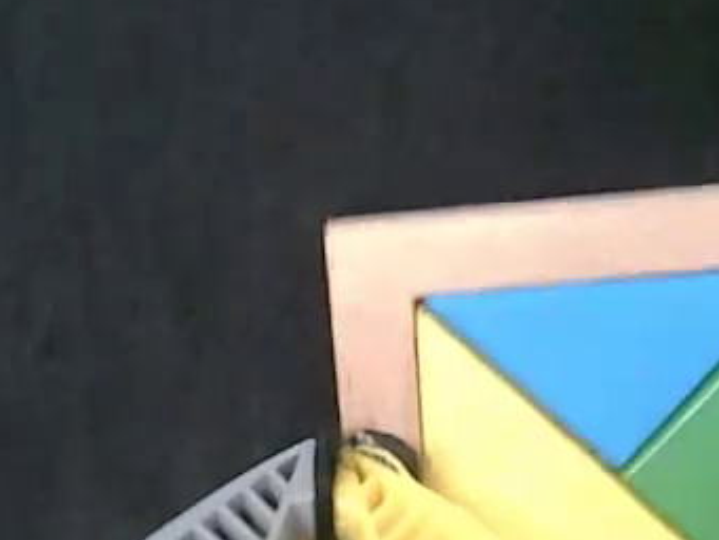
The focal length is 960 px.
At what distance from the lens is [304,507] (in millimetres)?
116

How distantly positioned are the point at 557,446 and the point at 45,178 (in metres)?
0.073

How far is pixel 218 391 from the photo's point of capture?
127 millimetres

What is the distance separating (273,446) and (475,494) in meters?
0.028

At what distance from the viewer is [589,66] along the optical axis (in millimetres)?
121

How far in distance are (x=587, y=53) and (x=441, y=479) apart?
57 millimetres

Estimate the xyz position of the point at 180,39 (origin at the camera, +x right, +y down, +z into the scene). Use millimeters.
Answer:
(-22, -28, 119)

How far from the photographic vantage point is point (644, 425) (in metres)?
0.122

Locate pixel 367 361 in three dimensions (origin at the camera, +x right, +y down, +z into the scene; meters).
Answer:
(0.001, 0.012, 0.125)

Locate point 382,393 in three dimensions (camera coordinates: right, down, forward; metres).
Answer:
(0.003, 0.016, 0.124)

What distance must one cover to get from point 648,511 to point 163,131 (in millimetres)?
79

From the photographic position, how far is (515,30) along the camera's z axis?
120mm

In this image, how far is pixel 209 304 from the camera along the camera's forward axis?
12.5cm

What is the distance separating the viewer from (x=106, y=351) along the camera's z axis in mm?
126

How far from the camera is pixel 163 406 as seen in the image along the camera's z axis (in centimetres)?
12.7

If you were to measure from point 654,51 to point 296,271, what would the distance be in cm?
5.3

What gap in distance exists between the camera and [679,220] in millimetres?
123

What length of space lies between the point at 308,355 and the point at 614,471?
0.140 ft
